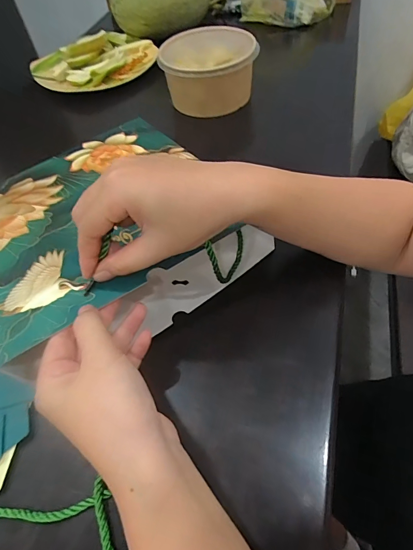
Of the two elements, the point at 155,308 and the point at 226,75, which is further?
the point at 226,75

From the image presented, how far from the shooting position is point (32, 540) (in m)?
0.247

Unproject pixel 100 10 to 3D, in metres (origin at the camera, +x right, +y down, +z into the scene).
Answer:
(-0.331, -0.822, 1.130)

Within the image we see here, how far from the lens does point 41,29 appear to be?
119.3cm

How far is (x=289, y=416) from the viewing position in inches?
11.37

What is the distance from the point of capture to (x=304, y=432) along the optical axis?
282 mm

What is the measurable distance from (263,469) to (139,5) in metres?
0.757

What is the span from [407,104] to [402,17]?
350 mm

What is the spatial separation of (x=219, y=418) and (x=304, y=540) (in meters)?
0.097

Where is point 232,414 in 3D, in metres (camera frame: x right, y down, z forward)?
(0.021, 0.112, 0.288)

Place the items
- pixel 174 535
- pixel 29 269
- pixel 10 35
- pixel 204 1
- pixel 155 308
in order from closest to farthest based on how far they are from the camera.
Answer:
1. pixel 174 535
2. pixel 29 269
3. pixel 155 308
4. pixel 204 1
5. pixel 10 35

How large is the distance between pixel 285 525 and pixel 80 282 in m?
0.229

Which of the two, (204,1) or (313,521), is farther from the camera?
(204,1)

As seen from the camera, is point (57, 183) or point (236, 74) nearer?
point (57, 183)

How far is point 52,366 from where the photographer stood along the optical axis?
233mm

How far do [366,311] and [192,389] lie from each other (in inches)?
36.10

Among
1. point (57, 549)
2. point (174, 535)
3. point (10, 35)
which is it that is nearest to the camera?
point (174, 535)

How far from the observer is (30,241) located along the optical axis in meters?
0.322

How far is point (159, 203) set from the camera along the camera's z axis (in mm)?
232

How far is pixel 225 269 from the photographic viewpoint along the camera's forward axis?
1.249 ft

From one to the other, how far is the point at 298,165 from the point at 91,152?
547 millimetres

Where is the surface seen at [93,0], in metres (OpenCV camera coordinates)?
(-0.340, -0.829, 1.099)

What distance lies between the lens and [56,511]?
257 mm
